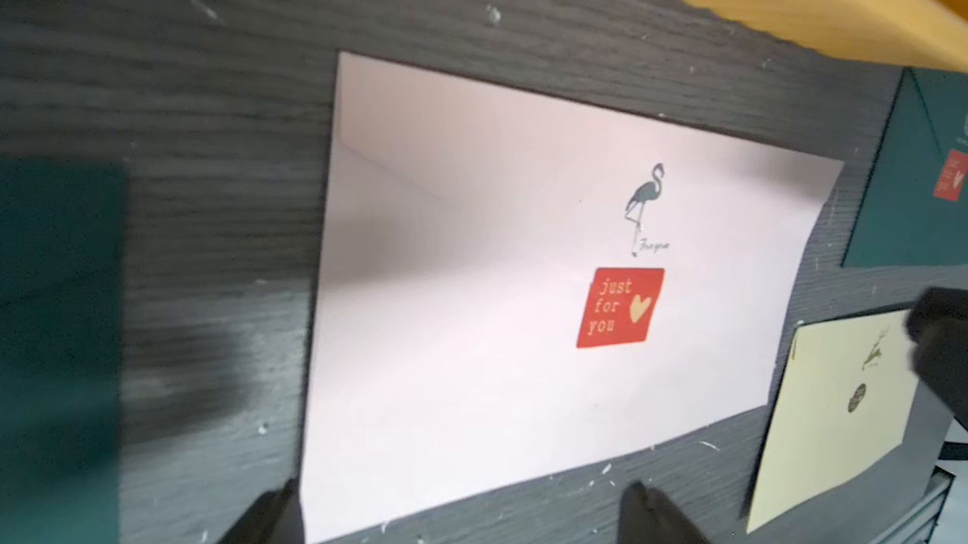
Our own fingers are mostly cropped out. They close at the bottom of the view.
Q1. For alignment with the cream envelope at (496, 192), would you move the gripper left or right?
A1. I'm going with right.

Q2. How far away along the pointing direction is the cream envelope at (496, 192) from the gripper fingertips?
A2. 5.8 centimeters from the fingertips.

